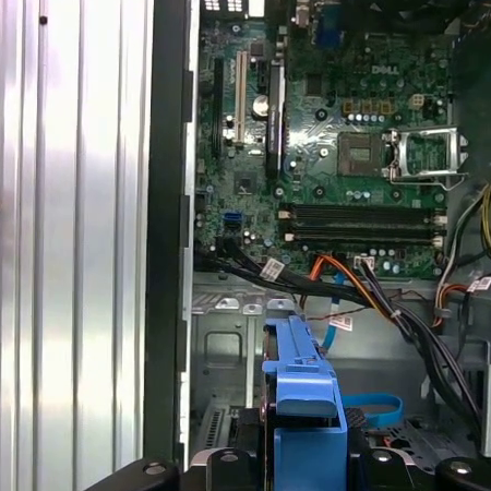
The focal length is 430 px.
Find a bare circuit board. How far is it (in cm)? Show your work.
Pixel: (298, 108)
Edge pixels: (314, 253), (328, 35)
Apparent size = √((328 − 314)² + (253 − 35)²) = 218 px
Real size ≈ 20.8 cm
Distance = focal length × real size ÷ apparent size = 430 × 20.8 ÷ 218 = 41.0 cm
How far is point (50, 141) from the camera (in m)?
0.428
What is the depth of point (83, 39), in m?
0.429
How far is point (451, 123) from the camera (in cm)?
42.4
